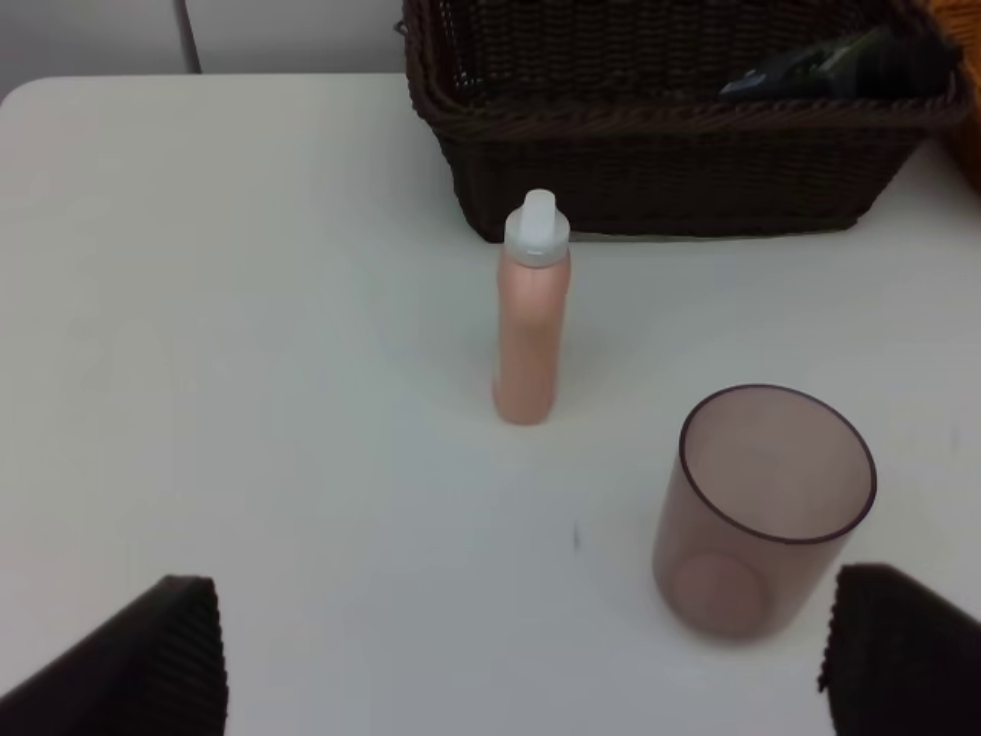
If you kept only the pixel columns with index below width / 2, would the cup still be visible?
No.
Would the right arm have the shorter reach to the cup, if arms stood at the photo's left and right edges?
Yes.
